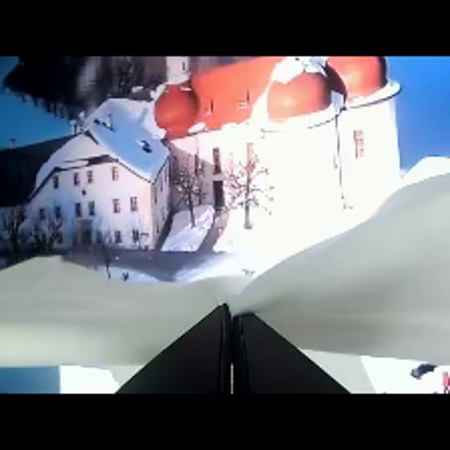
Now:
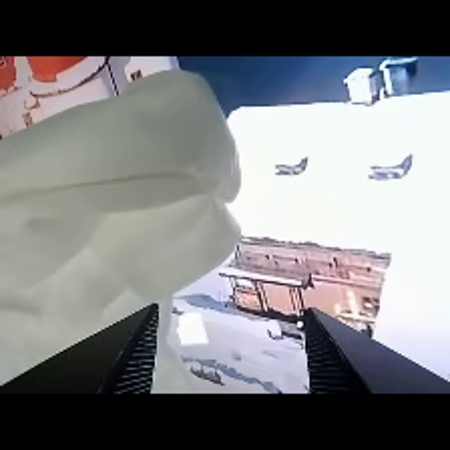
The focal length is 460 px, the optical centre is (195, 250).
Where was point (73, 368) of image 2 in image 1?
on the gripper
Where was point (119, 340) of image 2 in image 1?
on the gripper
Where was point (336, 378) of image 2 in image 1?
on the gripper
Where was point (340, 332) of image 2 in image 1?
on the gripper
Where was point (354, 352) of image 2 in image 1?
on the gripper
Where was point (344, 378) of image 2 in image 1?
on the gripper
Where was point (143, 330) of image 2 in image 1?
on the gripper
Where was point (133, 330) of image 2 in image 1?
on the gripper
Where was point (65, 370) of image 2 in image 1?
on the gripper
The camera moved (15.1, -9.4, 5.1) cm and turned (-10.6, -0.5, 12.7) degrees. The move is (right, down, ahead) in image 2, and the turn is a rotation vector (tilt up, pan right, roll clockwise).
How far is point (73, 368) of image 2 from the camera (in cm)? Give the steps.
Match in image 1: it moves with the camera, so can't triangulate
Depth by eye ≈ 11.1 cm
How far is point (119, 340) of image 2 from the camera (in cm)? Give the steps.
Match in image 1: it moves with the camera, so can't triangulate
Depth by eye ≈ 13.2 cm
